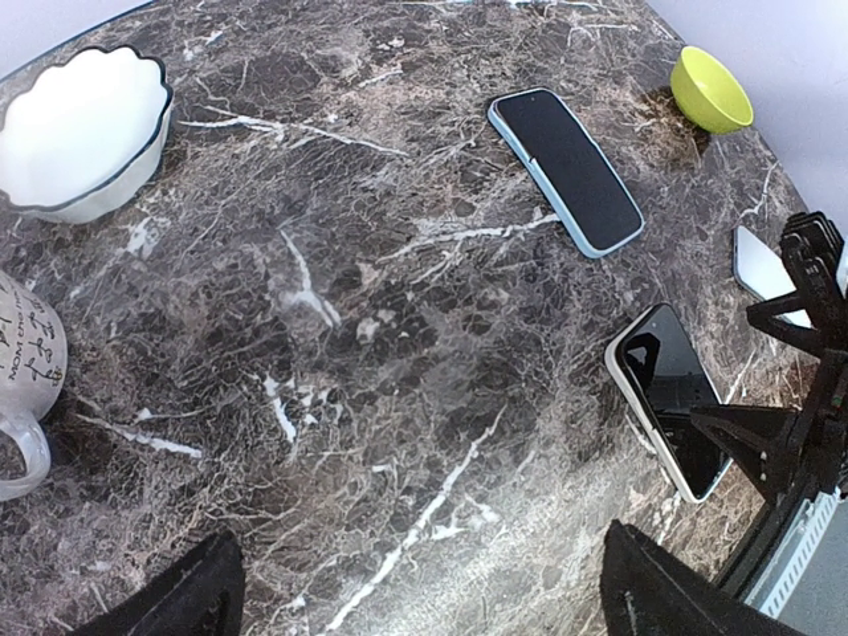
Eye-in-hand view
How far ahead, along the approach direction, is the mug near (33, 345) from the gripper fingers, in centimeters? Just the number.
9.4
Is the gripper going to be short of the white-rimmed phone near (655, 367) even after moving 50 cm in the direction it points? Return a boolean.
false
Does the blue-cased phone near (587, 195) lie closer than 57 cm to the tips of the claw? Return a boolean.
true
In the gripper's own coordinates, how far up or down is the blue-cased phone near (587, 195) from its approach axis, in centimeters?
up by 4.2
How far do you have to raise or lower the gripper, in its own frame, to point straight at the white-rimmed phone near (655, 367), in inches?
down by 2.6
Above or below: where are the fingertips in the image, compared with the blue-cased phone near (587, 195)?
below
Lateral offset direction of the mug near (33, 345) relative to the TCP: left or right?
left
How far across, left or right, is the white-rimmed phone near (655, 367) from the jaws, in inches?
right by 6.8
